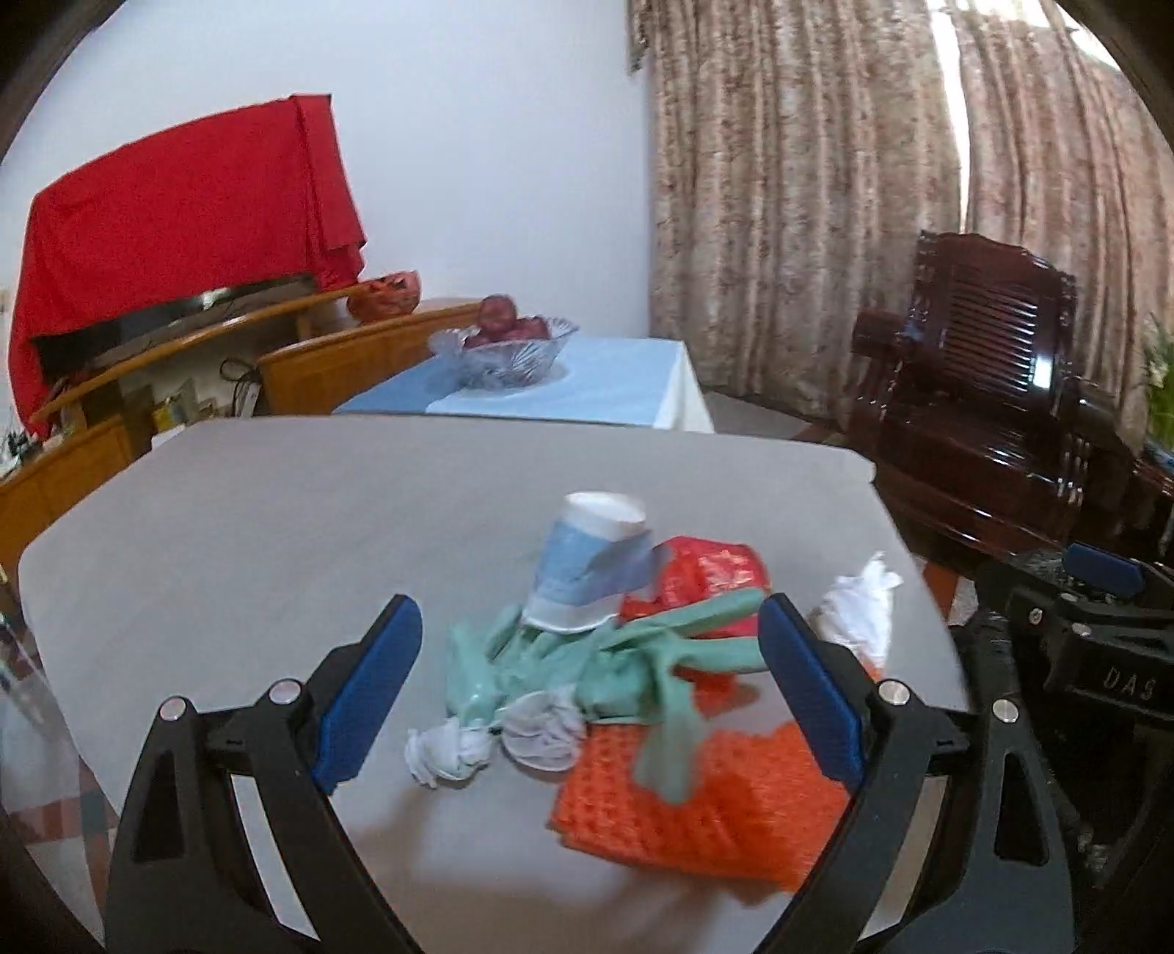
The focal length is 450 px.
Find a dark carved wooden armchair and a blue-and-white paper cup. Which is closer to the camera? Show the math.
Dark carved wooden armchair: pixel (955, 452), depth ≈ 87.8 cm
Blue-and-white paper cup: pixel (596, 555), depth ≈ 24.0 cm
Compare the depths: 24.0 < 87.8
Closer to the camera: blue-and-white paper cup
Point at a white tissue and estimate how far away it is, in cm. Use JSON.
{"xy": [450, 753], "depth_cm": 17.4}
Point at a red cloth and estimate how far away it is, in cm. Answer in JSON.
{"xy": [271, 180], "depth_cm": 83.9}
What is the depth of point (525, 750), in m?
0.183
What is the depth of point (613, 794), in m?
0.152
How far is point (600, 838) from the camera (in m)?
0.139
